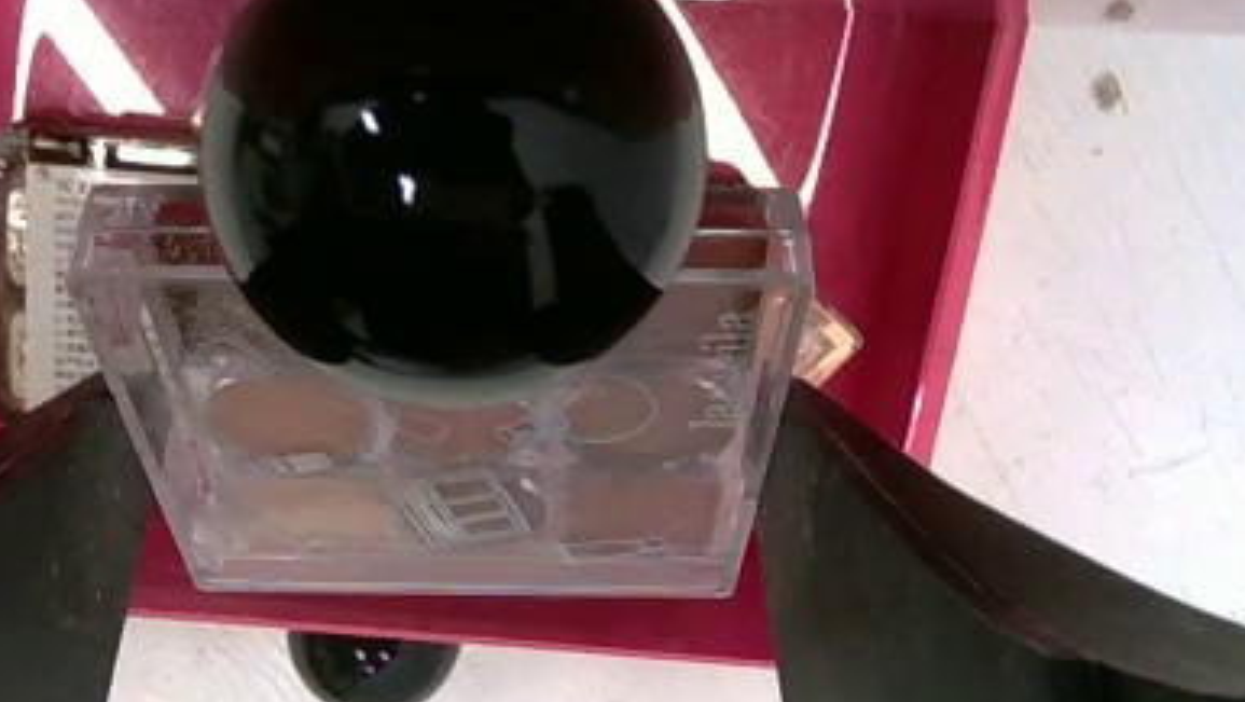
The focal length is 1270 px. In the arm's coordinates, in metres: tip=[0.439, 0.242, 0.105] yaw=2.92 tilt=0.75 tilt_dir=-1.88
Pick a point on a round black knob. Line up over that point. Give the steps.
Round black knob: pixel (451, 150)
Where the gripper would land: (455, 405)
Gap right in the image ~ -0.004 m
Gap up in the image ~ 0.034 m
Image right, in the arm's axes = (cos(yaw), sin(yaw)) = (cos(2.92), sin(2.92)) = (-0.976, 0.220)
Image up, in the arm's axes = (-sin(yaw), cos(yaw)) = (-0.220, -0.976)
Move = gap right * image right + gap up * image up = -0.004 * (-0.976, 0.220) + 0.034 * (-0.220, -0.976) = (-0.004, -0.034) m
New position = tip + move = (0.439, 0.242) + (-0.004, -0.034) = (0.435, 0.208) m
Distance to move = sqrt((-0.004)**2 + (-0.034)**2) = 0.034 m
Lined up already (within 0.02 m)? 0.034 >= 0.02, so no
